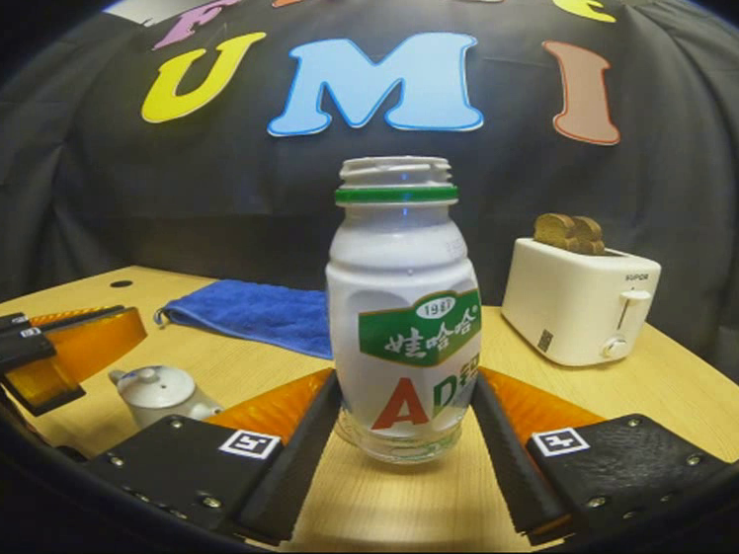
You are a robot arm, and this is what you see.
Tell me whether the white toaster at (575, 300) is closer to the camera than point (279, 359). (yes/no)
yes
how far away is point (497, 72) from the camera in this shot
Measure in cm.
Maybe 40.3 cm.
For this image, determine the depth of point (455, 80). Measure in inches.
Close to 16.7 in.
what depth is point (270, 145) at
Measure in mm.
529 mm.
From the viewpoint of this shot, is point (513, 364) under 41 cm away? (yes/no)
yes
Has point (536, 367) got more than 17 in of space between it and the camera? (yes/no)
no
